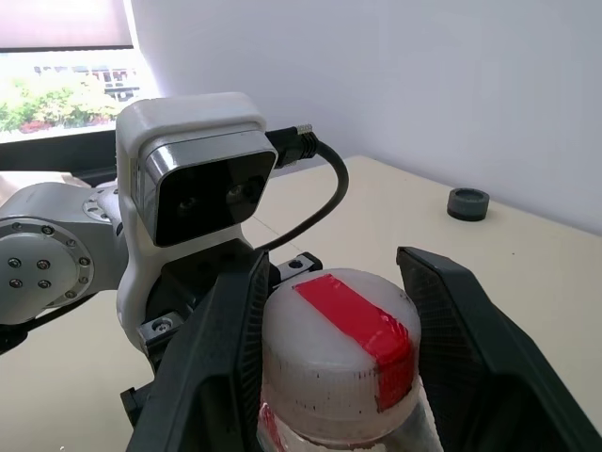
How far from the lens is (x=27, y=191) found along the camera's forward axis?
0.692 ft

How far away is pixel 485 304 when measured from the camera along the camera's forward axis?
69mm

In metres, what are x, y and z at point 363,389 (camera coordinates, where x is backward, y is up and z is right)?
(-0.075, -0.033, 0.014)

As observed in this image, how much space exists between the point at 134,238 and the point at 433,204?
588mm

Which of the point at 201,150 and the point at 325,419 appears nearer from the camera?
the point at 325,419

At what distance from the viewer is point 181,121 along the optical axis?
11.1 centimetres

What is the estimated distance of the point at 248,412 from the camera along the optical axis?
64 mm

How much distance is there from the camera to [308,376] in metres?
0.076

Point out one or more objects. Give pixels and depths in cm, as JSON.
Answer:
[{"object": "red tape", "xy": [354, 314], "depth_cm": 8.4}]

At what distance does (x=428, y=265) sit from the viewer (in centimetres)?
8.2

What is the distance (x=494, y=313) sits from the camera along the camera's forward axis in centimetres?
6.7

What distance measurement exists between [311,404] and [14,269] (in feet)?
0.622

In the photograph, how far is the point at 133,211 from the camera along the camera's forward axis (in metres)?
0.129

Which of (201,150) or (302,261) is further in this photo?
(302,261)

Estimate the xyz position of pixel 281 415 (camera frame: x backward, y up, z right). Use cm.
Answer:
(-8.6, -4.4, -0.3)

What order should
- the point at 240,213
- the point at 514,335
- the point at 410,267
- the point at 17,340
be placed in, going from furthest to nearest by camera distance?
the point at 17,340 > the point at 240,213 > the point at 410,267 > the point at 514,335

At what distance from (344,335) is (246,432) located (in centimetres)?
2.8

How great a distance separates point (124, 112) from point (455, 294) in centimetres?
10.5
